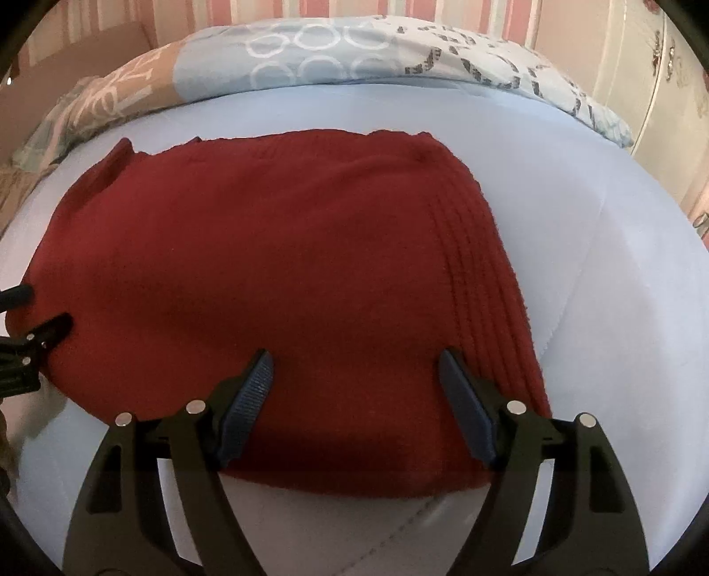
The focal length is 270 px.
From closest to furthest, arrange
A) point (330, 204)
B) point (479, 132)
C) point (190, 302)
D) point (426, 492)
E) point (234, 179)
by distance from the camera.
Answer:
point (426, 492)
point (190, 302)
point (330, 204)
point (234, 179)
point (479, 132)

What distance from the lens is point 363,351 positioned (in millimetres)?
111

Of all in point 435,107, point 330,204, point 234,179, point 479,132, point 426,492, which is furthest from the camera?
point 435,107

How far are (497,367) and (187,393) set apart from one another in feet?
0.451

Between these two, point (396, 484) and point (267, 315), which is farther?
point (267, 315)

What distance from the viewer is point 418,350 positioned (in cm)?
11.0

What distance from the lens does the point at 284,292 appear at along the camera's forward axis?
12.3 centimetres

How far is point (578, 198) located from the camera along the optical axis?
0.225m

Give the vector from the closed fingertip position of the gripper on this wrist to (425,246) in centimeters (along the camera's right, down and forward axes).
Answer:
(3.4, -5.5, 0.5)

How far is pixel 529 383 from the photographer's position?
0.306ft

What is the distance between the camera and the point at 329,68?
0.406 meters

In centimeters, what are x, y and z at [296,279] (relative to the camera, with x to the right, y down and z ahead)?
(-2.7, -0.2, 12.7)

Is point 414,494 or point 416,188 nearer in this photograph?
point 414,494

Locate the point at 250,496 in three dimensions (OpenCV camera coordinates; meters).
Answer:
(-0.045, 0.092, 0.086)

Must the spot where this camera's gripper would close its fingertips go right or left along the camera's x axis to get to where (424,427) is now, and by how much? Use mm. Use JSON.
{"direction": "right", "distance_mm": 27}

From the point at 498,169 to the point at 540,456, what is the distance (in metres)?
0.274

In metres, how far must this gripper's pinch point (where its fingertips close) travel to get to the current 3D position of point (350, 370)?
0.021

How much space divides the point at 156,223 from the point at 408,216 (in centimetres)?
16.8

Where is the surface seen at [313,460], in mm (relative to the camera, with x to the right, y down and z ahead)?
(-16, 70, 92)

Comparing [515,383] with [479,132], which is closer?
[515,383]

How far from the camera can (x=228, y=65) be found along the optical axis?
0.384 metres

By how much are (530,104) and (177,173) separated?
649 mm

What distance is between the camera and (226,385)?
3.16 inches

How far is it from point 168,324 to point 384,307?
11.0 centimetres

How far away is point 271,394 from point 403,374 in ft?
0.182

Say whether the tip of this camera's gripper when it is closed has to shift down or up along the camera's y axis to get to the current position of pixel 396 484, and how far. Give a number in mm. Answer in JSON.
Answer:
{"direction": "down", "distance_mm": 44}

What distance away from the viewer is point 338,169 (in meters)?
0.174
